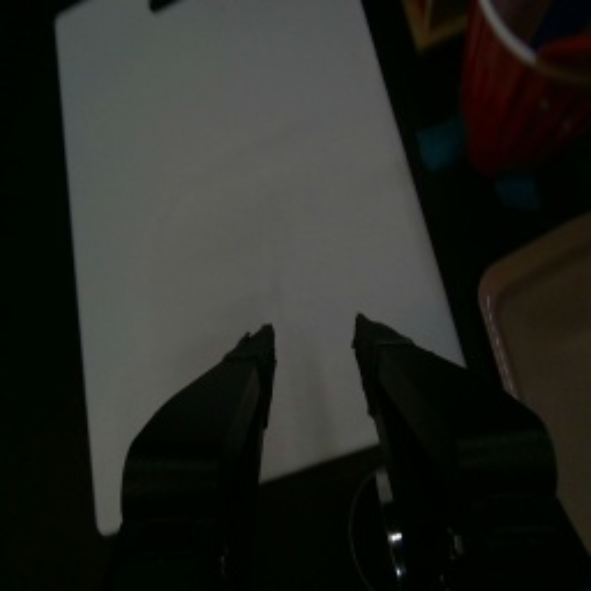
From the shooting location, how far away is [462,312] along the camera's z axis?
23.0 cm

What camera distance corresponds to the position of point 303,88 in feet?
0.924

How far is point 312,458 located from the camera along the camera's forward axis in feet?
0.788

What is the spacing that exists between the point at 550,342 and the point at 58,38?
0.461 meters

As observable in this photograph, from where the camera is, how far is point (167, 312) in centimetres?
28.1

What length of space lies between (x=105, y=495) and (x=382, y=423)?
24.2 cm

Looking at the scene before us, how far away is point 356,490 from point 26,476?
0.862 ft

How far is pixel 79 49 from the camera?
344 mm

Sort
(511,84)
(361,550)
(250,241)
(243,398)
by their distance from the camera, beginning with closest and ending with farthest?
1. (243,398)
2. (511,84)
3. (361,550)
4. (250,241)

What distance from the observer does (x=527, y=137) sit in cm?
17.6

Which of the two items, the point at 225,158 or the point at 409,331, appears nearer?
the point at 409,331

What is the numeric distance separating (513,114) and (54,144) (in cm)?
36.9

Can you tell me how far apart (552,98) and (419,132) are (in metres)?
0.111

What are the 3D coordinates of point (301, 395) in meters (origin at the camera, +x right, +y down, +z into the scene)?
(0.004, 0.047, 0.248)

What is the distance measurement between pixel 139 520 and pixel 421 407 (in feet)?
0.209

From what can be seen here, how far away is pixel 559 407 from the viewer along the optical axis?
0.209m

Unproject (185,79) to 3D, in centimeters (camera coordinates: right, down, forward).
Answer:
(-9.5, -14.4, 31.0)

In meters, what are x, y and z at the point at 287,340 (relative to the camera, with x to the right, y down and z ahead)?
(-0.006, 0.019, 0.256)

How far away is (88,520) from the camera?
0.888 feet

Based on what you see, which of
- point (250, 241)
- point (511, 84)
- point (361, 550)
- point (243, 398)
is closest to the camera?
point (243, 398)

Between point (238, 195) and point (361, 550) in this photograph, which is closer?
point (361, 550)

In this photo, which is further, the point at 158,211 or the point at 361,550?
the point at 158,211

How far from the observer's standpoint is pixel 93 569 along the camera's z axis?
0.867 ft
